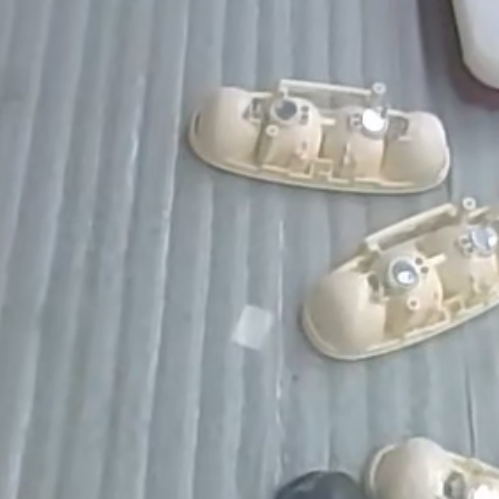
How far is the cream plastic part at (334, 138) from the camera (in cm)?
26.8
